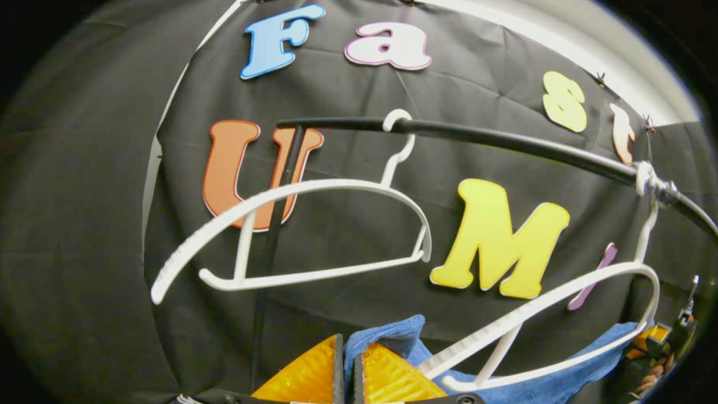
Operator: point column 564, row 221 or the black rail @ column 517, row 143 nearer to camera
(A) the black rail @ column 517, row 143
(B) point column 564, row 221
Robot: A
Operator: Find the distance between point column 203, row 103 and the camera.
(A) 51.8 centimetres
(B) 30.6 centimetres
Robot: A
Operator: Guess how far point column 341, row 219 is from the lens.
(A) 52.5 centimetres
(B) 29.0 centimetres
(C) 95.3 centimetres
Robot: A
